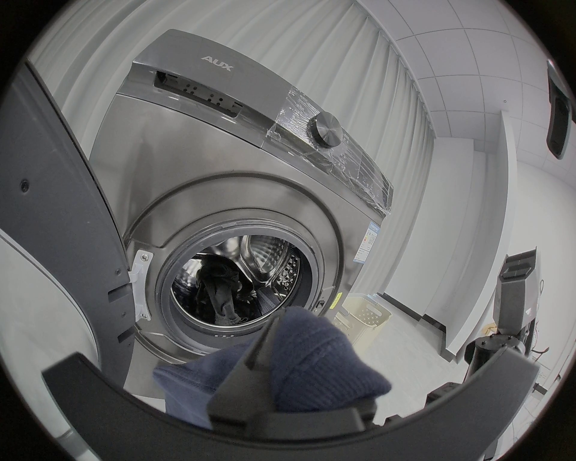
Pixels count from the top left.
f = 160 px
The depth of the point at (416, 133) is 131.1 cm.
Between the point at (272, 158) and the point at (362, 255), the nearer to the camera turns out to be the point at (272, 158).
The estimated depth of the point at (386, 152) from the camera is 112.2 cm.
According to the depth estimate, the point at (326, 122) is 20.7 cm from the camera.
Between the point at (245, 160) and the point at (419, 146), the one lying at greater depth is the point at (419, 146).
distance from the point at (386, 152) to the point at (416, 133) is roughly 84.4 cm
